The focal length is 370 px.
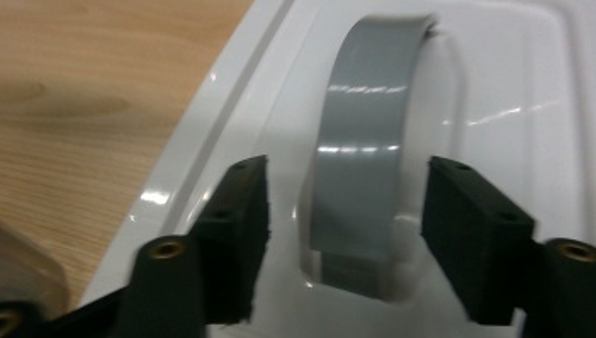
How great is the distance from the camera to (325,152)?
0.340ft

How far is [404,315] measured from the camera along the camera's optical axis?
0.384ft

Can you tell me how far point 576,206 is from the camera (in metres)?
0.13

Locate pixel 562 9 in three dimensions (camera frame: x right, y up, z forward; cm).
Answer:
(13.4, 8.1, 18.1)

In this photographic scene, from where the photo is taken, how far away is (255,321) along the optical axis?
0.12 meters

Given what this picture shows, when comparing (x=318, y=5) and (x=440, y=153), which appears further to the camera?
(x=318, y=5)

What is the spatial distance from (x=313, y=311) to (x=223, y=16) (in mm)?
165

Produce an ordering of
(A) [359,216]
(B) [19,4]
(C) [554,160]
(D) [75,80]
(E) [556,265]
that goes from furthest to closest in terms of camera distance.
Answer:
(B) [19,4] > (D) [75,80] > (C) [554,160] > (A) [359,216] > (E) [556,265]

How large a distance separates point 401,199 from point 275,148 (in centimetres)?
5.8

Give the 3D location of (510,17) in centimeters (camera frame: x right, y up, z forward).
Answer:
(10.7, 7.6, 18.2)

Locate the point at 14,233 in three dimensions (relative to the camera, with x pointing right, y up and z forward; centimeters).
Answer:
(-11.2, -2.6, 14.9)

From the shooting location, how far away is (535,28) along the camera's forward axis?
17.6 centimetres

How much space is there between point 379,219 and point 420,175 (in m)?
0.04

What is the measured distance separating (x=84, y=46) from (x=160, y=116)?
3.02 inches

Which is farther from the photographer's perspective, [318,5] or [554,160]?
[318,5]

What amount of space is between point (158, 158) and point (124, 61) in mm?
70

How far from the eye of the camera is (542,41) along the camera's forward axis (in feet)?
0.56

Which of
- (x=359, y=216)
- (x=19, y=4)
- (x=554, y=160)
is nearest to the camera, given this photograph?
(x=359, y=216)

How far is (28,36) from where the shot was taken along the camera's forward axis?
0.711 feet

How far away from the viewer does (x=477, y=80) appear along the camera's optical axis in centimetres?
16.3

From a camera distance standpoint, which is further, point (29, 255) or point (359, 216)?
point (29, 255)

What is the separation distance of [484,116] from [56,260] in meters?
0.18

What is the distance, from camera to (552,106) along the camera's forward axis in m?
0.15
